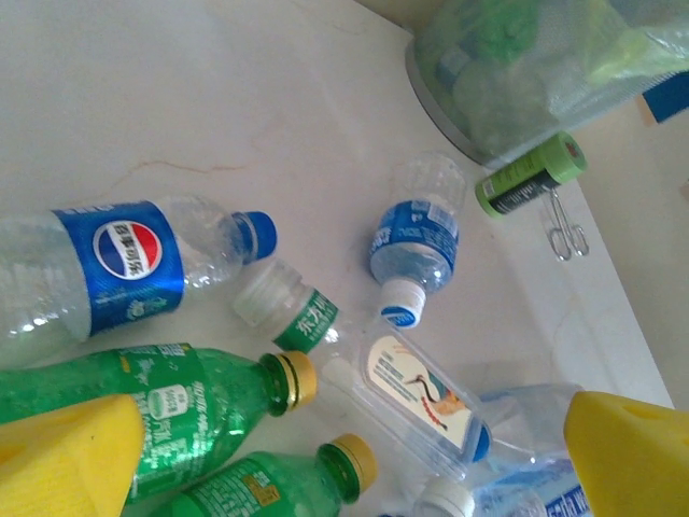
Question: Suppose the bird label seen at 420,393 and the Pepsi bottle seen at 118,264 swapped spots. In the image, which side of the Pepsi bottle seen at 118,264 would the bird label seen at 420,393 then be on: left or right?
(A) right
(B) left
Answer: B

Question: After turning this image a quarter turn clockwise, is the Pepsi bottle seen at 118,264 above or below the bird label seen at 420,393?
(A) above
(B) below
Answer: A

